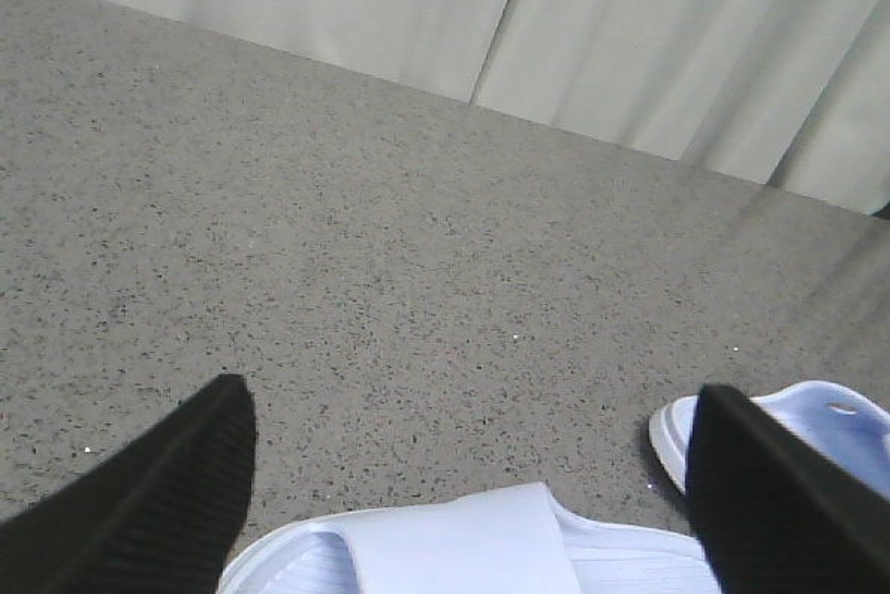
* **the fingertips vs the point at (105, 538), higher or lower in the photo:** Higher.
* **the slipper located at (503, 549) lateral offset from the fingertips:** Right: 10 millimeters.
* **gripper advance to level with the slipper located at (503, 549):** 109 millimeters.
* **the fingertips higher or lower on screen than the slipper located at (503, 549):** Higher.
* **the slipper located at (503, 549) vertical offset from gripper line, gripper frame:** Down: 130 millimeters.
